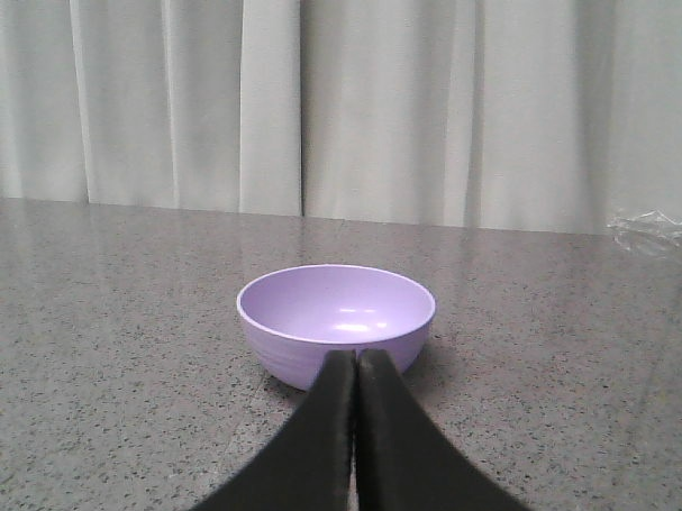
In the gripper's forward direction, the gap from the tips to the lavender bowl measures 27.6cm.
Measured sideways from the fingers, the position of the lavender bowl is 3.8cm to the left.
